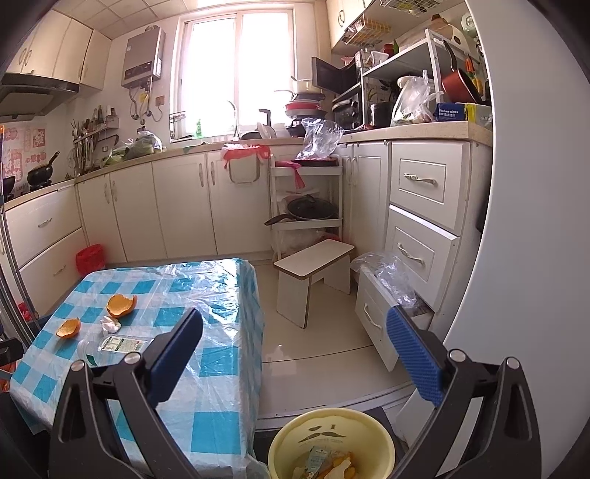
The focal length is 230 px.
**Question:** Looking from the camera, how much further away is point (257, 123) than point (339, 199)? Use centimetres.
**Answer:** 17.7 cm

**Question:** Do you think point (314, 144) or point (295, 143) is closer to the camera?
**Answer:** point (314, 144)

**Question:** From this vantage point, how far off is point (375, 227)? Use centimetres.
**Answer:** 85.1 cm

**Question:** Is the distance from the camera to point (200, 286) greater than the distance to point (127, 325)? Write 1 for yes and 0 for no.
**Answer:** 1

**Question:** Work out how far point (375, 227) is from point (200, 286). Use centimetres.
**Answer:** 67.3 cm

**Question:** distance from point (295, 143) to point (314, 144)? Use centimetres.
**Answer:** 22.3 cm

